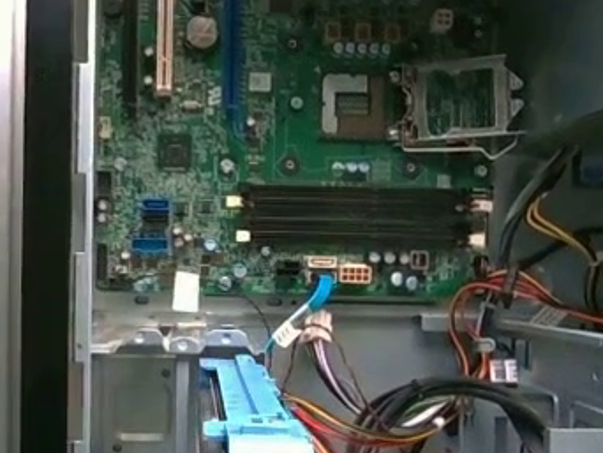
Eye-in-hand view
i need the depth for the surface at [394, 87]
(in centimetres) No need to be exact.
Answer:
45 centimetres
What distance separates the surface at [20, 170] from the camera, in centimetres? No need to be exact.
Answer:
43 centimetres
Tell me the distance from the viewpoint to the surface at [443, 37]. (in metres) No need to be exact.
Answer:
0.45 metres
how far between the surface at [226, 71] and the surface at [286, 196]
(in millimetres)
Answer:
85 millimetres
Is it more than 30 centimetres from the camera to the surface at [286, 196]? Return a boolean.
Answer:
true
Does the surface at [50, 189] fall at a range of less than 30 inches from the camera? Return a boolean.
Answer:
true
